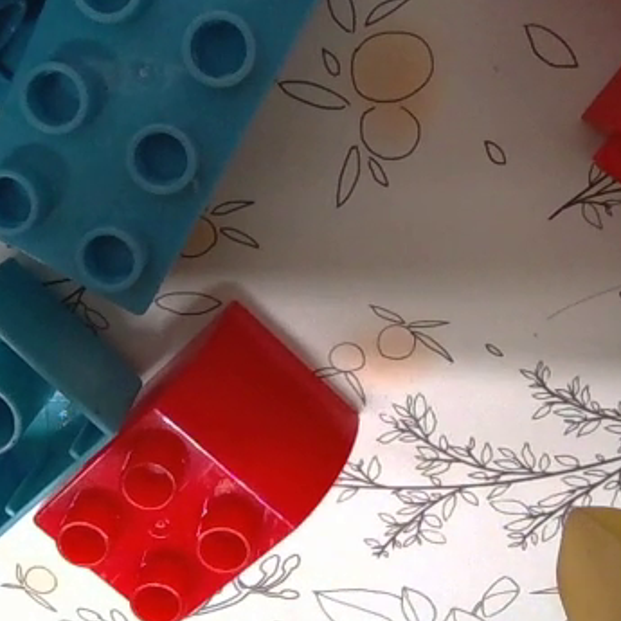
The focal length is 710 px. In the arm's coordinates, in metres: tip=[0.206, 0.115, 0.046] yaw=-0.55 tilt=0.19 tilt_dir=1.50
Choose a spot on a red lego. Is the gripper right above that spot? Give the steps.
Red lego: pixel (197, 485)
Where the gripper would land: (282, 463)
Error right in the picture ~ -0.014 m
Error up in the picture ~ -0.003 m
Picture right, in the arm's axes = (cos(yaw), sin(yaw)) = (cos(-0.55), sin(-0.55)) = (0.853, -0.523)
Picture up, in the arm's axes = (-sin(yaw), cos(yaw)) = (0.523, 0.853)
Move = error right * picture right + error up * picture up = -0.014 * (0.853, -0.523) + (-0.003) * (0.523, 0.853) = (-0.014, 0.005) m
Target = tip + move = (0.206, 0.115) + (-0.014, 0.005) = (0.192, 0.120) m
Distance to move = sqrt((-0.014)**2 + 0.005**2) = 0.015 m
Lined up (within 0.02 m)? 0.015 < 0.02, so yes
